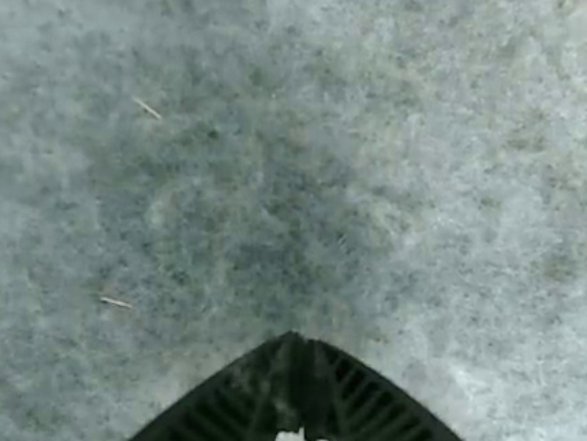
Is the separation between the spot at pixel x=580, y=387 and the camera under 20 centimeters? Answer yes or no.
yes
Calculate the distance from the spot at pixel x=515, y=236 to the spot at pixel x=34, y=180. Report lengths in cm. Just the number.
12.2
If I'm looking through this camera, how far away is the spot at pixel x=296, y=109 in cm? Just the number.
16.6
